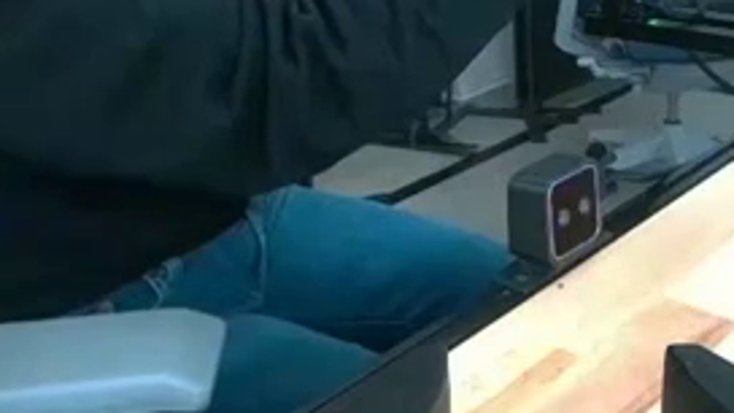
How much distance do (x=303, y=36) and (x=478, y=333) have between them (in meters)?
0.191

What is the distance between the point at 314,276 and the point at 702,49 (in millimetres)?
459

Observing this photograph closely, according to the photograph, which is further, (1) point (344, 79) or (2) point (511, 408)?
(1) point (344, 79)

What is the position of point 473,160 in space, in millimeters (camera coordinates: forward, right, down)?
(2439, 304, -127)

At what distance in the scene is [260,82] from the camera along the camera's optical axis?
1.593 feet

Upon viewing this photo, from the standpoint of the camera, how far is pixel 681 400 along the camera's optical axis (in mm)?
91

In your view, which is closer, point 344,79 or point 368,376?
point 368,376

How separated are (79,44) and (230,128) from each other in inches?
3.32

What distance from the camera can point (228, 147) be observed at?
487 mm

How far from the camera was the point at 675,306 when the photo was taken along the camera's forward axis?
16.47 inches

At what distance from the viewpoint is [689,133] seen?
7.570ft

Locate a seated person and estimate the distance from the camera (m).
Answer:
(12, 12), 0.434 m

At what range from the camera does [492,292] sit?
0.446m

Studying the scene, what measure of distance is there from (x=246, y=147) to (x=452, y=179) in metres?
1.885

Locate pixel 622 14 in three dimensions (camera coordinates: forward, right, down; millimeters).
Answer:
(880, 263, -197)

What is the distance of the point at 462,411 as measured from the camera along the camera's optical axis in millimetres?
363

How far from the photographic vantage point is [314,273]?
0.661 meters
